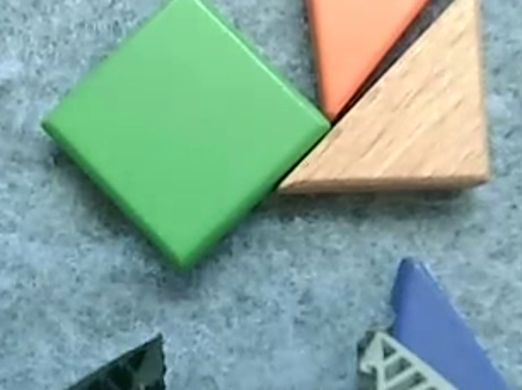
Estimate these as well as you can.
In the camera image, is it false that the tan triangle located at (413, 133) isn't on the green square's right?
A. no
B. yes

B

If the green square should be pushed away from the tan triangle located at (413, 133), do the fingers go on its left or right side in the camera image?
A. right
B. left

A

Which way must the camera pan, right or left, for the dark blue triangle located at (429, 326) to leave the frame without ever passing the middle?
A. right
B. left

B

